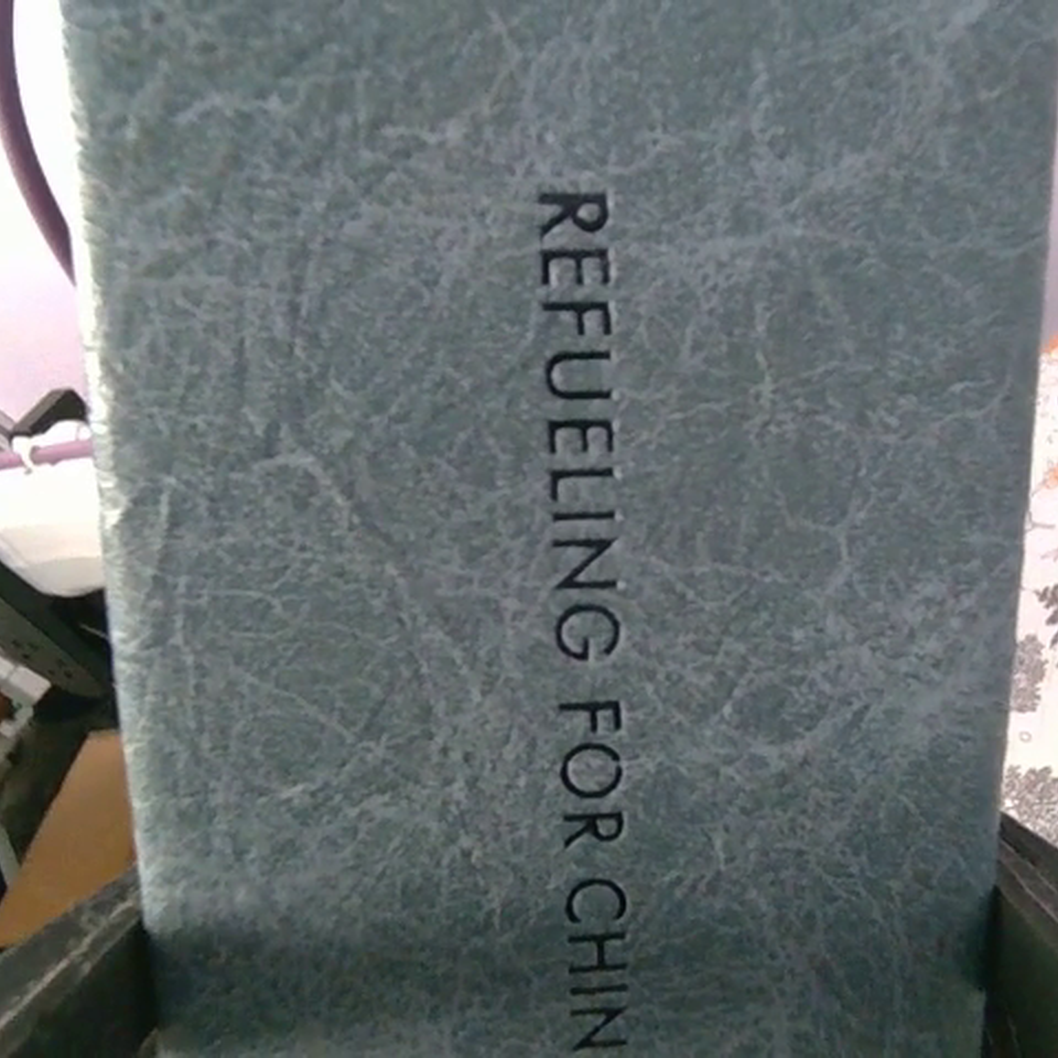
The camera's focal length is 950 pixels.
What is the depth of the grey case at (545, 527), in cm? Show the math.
True size ≈ 6.5 cm
Endpoints: (106, 527), (1021, 527)
Size in pixels = 1021 - 106 = 915 px
Depth = focal length · true size / size in pixels = 950 · 6.5 / 915 = 6.7 cm
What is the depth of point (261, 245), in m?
0.06
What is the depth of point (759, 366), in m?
0.07
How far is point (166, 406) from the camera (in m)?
0.06
